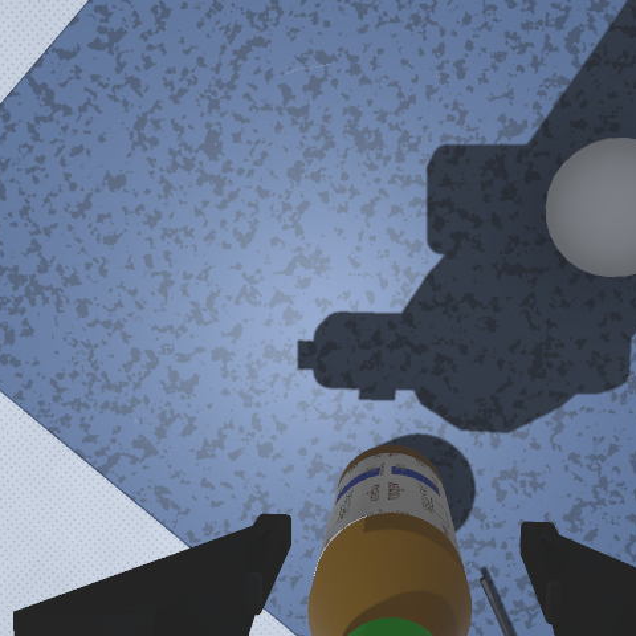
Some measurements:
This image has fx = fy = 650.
Query: The ball closer than 68 mm to the fingertips?
Result: no
Query: The bottle closer than 110 mm to the fingertips?
Result: yes
Query: The spot at column 369, row 298 closer than 300 mm to the fingertips?
Result: yes
Query: The spot at column 35, row 369 closer than 400 mm to the fingertips?
Result: yes
